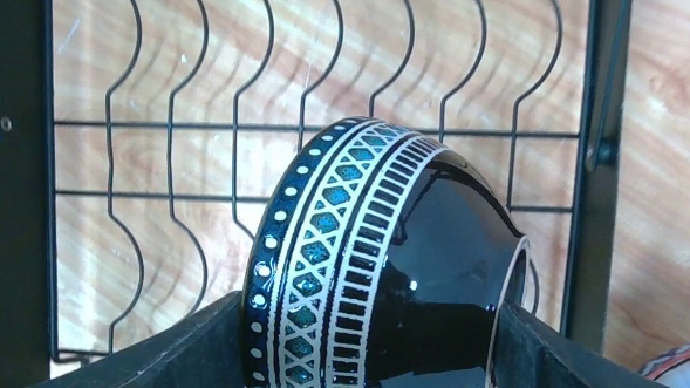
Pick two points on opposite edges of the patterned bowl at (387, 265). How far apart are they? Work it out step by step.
True size ≈ 6.5 cm
Opposite edges: (250, 254), (494, 325)
Size in the image = sqrt((494 - 250)^2 + (325 - 254)^2) = 254 px
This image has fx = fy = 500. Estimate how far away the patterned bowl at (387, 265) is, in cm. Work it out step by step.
Distance from the camera = focal length * true size / size in the image = 500 * 6.5 / 254 = 12.8 cm
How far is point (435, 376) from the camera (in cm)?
12.7
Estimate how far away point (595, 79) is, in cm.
23.9
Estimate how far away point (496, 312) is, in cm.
13.2
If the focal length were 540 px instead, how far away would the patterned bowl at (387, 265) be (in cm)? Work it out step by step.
Distance from the camera = focal length * true size / size in the image = 540 * 6.5 / 254 = 13.8 cm
